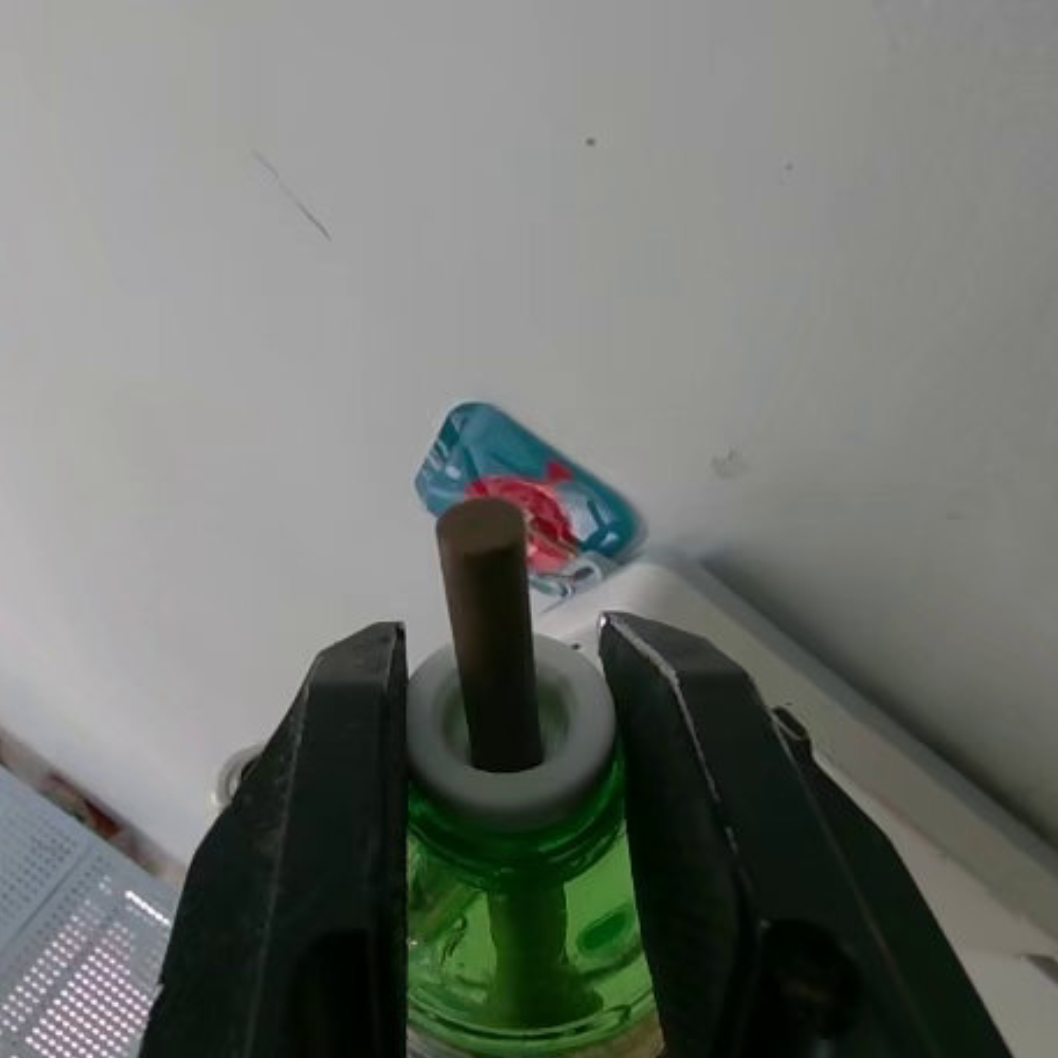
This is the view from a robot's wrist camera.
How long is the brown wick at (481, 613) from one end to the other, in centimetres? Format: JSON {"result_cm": 2.6}
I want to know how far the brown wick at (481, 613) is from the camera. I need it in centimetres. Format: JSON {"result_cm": 8.1}
